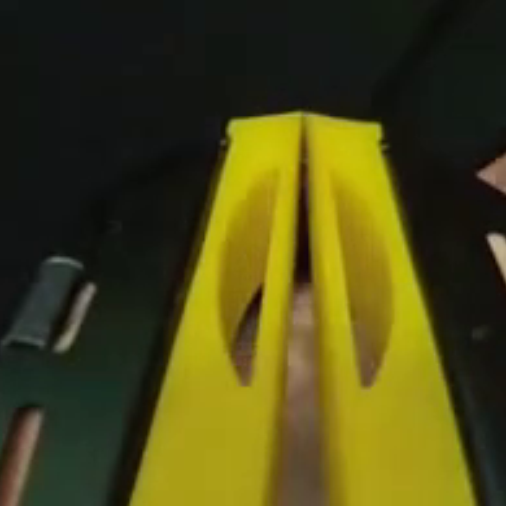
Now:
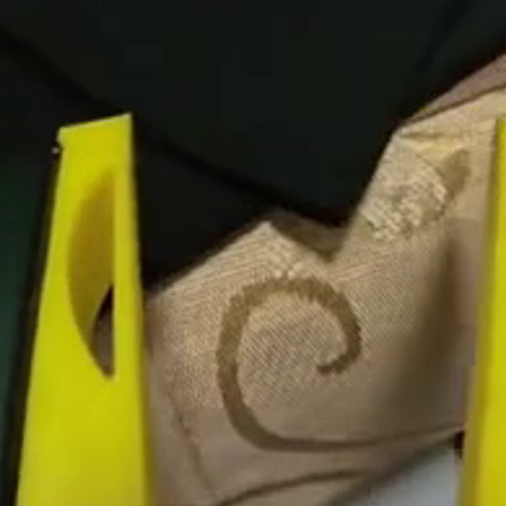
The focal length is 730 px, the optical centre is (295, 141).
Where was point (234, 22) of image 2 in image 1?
[102, 174]
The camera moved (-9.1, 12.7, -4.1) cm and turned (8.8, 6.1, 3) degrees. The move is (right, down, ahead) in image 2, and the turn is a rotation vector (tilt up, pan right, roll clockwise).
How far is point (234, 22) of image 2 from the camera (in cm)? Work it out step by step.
Same point in image 1: (102, 174)
Lens distortion: small
With the camera's turn undone = (102, 174) rotated by (-8.8, -6.1, -3) degrees = (16, 304)
Shift in y = 304 - 22 = 282 px
Pixels from centre = 304 - 141 = 163 px
Depth = (focal length · move down - pixels from centre · move ahead) / shift = (730 · 12.7 - 163 · (-4.1)) / 282 = (9271 - (-668.3)) / 282 = 9939.3 / 282 = 35.2 cm
